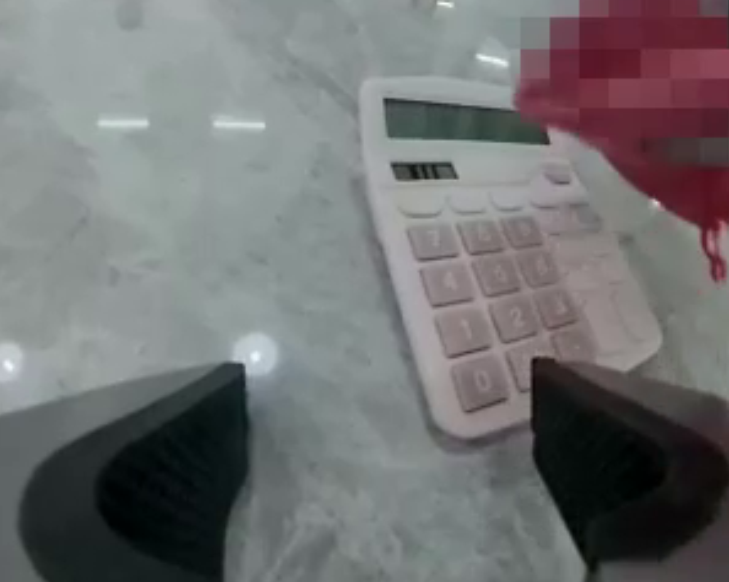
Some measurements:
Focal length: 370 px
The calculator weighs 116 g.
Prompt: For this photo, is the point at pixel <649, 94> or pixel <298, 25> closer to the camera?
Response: point at pixel <649, 94>

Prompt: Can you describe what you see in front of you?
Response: A pale calculator lies on a shiny grey marbled surface between two dark gripper fingers, with a partly pixelated red object at the upper right.

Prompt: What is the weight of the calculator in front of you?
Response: The calculator weighs 116 g.

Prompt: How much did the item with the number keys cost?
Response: I can't tell its price

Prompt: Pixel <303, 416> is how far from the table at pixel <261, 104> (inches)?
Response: 6.7

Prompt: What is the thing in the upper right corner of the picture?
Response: A red, partly pixelated object

